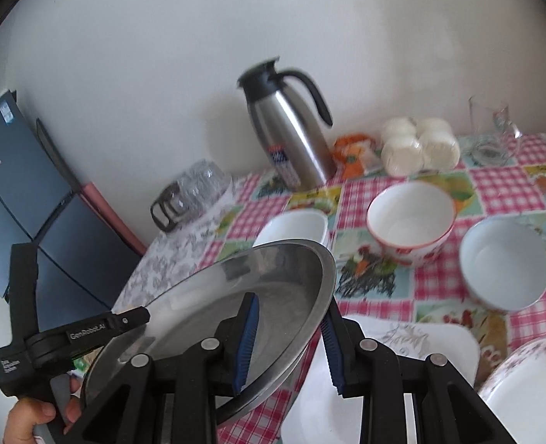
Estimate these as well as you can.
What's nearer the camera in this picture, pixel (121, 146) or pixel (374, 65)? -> pixel (374, 65)
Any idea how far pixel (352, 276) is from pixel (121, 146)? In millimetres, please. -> 1066
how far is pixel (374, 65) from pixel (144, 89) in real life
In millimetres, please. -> 694
